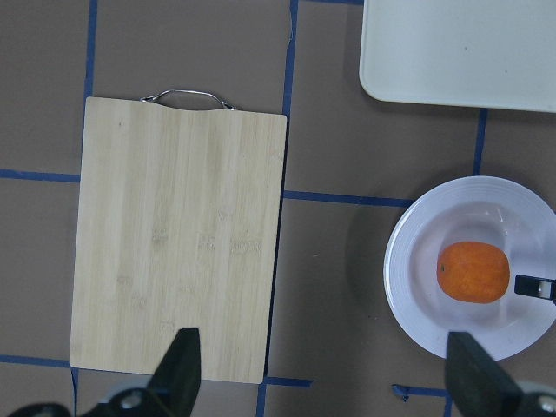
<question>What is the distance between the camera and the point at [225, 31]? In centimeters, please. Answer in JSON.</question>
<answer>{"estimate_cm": 48.6}</answer>
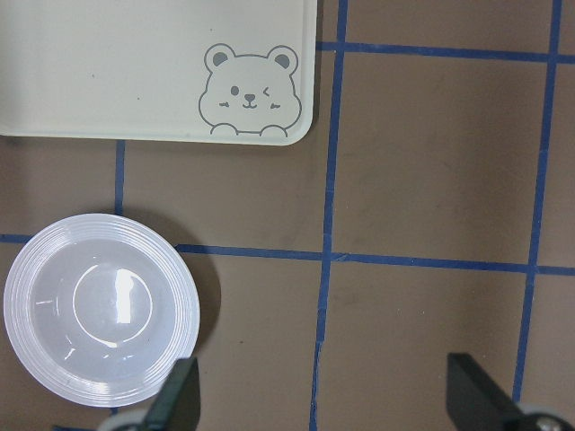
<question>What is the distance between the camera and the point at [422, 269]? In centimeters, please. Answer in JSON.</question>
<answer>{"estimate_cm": 48.9}</answer>
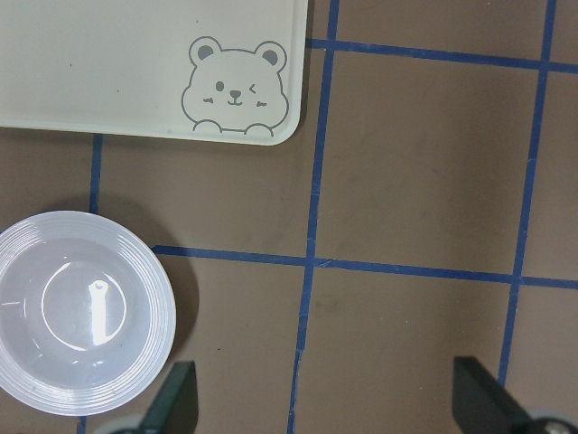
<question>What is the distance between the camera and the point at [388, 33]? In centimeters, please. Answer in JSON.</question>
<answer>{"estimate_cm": 45.6}</answer>
